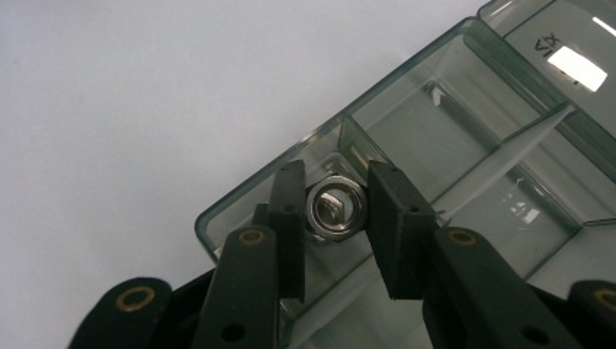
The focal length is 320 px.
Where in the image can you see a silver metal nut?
(333,211)

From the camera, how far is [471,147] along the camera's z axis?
14.9 cm

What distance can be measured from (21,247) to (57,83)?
0.082 metres

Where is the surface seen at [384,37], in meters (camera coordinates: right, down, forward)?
(0.041, -0.072, 0.166)

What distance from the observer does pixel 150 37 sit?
16.8 cm

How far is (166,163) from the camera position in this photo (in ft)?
0.490

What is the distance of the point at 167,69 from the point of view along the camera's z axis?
162 millimetres

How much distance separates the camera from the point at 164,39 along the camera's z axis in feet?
0.548

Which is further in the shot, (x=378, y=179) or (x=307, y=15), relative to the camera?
(x=307, y=15)

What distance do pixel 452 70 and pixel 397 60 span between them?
0.090 feet

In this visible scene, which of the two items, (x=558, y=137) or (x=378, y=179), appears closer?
(x=378, y=179)

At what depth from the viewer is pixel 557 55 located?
14.1 cm

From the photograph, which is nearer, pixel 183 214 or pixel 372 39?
pixel 183 214

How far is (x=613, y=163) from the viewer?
0.114 meters

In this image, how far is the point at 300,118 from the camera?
15.5 centimetres

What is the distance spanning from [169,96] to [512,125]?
0.169m

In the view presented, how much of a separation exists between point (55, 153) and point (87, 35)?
0.218ft

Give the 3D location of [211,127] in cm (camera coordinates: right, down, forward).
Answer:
(-4.7, -2.3, 15.4)

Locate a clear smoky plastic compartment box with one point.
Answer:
(406,66)
